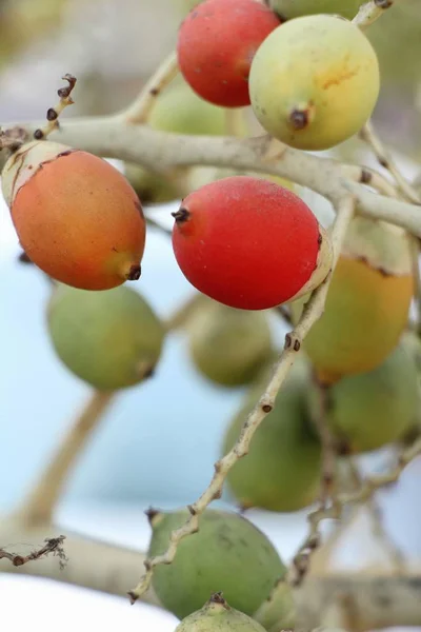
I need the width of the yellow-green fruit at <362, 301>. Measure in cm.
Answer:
around 2.4 cm
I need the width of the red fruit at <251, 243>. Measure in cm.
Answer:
around 2.3 cm
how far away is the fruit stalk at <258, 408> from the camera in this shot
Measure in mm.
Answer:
around 271 mm
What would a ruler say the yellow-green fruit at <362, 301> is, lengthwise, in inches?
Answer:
around 1.5 in
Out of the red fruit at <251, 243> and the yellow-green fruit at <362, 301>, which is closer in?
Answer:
the red fruit
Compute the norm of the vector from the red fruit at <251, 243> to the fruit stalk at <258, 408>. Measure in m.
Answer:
around 0.030 m
